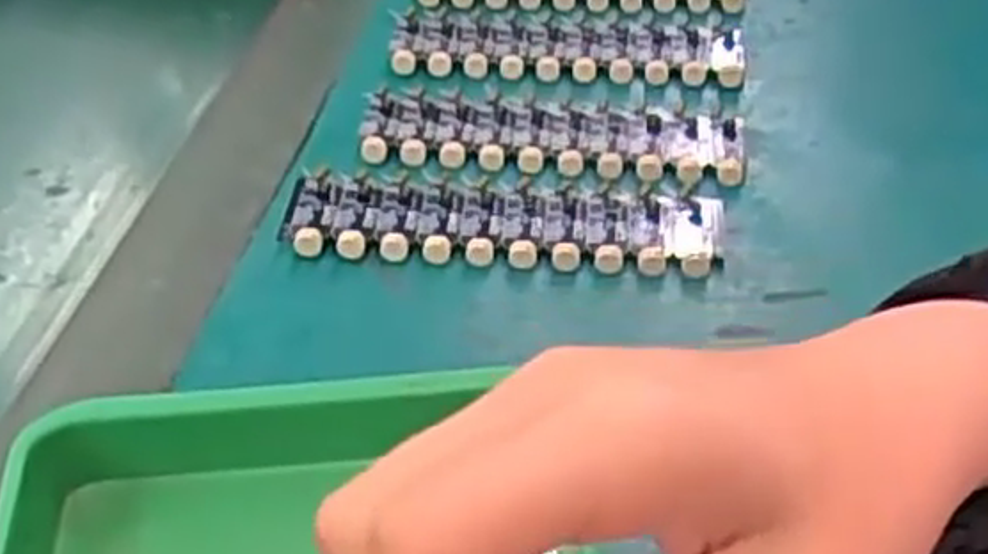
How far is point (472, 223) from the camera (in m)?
0.477
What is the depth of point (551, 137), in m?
0.518
